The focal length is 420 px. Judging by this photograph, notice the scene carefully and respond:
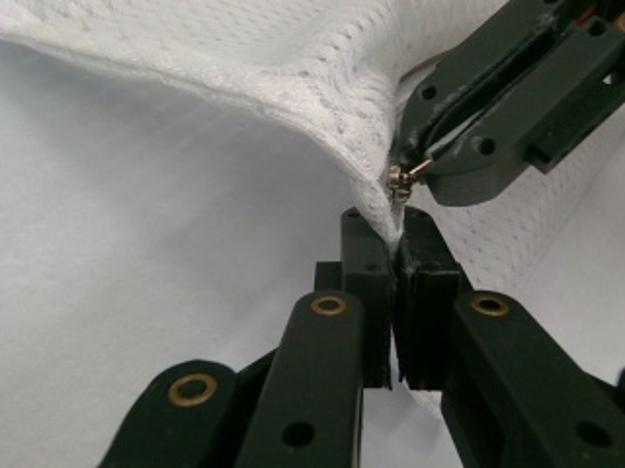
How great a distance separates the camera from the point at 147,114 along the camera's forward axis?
13.5cm

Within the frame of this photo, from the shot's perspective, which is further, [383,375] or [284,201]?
[284,201]

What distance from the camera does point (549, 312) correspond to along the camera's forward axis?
0.16m

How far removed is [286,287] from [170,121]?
0.06 m

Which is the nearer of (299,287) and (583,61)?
(583,61)

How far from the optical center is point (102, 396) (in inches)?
4.27

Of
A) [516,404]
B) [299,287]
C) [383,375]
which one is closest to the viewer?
[516,404]

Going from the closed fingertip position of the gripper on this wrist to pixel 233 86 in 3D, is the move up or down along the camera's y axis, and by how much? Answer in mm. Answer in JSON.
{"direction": "up", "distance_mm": 38}

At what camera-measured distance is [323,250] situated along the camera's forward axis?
0.460 ft

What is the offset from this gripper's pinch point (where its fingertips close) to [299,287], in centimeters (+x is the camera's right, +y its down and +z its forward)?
(-2.1, 1.0, 2.2)

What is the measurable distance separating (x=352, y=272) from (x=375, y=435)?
0.233 ft

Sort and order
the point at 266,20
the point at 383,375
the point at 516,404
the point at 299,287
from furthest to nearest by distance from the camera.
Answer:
the point at 266,20 → the point at 299,287 → the point at 383,375 → the point at 516,404

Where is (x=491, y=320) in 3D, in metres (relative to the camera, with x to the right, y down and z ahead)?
(0.029, 0.014, 0.066)

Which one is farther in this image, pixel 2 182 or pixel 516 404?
pixel 2 182

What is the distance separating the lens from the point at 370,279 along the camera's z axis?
0.08 metres

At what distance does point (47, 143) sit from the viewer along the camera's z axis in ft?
0.40

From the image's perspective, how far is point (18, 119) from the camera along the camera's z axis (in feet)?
0.40

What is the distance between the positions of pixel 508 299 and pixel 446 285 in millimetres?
11

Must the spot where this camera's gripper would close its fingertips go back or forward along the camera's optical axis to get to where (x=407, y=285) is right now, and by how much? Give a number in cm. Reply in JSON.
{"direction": "back", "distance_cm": 3.4}

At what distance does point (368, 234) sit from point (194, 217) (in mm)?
61

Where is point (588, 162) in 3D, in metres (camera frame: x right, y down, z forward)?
(0.137, -0.035, 0.200)

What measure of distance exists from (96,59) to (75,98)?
0.095 feet

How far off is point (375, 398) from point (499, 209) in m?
0.09

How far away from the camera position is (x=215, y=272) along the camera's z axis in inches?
5.00

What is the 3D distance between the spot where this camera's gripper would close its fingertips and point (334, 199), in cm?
4.1

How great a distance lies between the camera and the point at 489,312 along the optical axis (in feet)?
0.22

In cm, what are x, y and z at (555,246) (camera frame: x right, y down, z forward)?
(10.5, 0.6, 17.6)
